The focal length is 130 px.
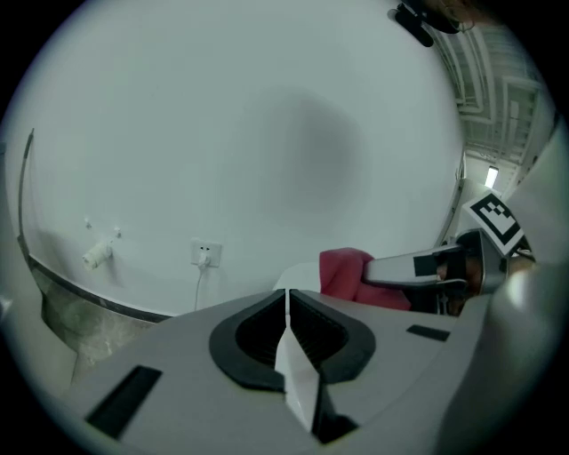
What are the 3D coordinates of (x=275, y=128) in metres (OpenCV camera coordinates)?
(-0.022, -0.236, 0.279)

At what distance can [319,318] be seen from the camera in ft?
0.228

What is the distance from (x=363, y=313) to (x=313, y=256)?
1.369ft

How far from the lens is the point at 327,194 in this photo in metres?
0.395

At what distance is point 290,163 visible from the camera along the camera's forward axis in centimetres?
32.6

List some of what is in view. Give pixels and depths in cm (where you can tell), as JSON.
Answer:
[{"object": "wall socket", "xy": [205, 254], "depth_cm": 33.8}, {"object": "cloth", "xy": [342, 271]}]

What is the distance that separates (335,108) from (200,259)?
0.568 meters

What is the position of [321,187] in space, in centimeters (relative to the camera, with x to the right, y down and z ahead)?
(10.9, -11.5, 37.9)

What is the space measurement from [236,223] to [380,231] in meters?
0.609

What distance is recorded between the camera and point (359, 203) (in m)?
0.450

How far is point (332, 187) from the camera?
390 millimetres

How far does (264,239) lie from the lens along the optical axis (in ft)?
1.269

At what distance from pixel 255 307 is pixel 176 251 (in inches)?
14.58

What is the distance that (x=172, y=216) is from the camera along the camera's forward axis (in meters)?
0.278

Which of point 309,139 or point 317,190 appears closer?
point 309,139

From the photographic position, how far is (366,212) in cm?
48.1

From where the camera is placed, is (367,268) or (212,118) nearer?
(367,268)

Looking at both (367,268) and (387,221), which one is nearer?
(367,268)
